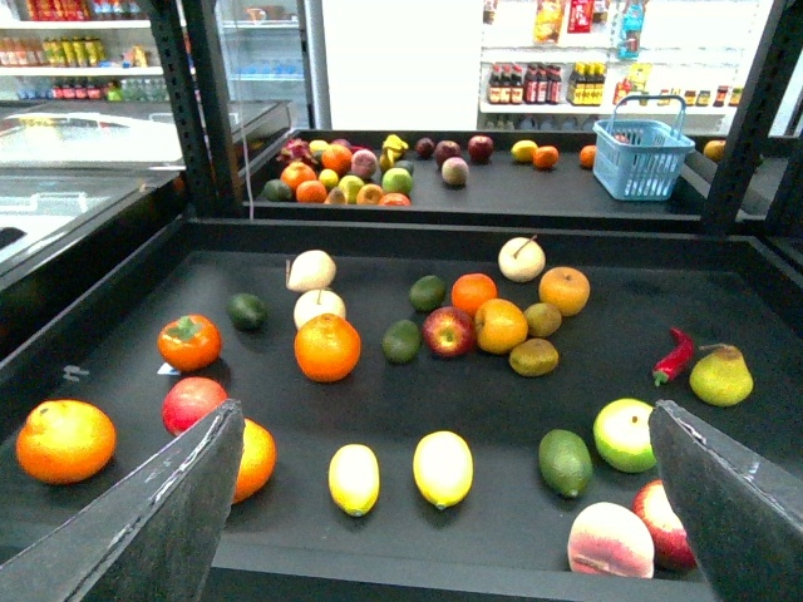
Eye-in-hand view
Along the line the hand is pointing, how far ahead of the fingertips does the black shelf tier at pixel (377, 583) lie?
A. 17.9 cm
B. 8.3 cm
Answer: A
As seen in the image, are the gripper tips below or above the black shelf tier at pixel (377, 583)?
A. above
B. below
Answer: A
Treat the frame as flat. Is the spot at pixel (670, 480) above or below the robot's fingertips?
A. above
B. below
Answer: B
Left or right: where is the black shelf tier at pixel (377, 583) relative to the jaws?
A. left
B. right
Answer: A
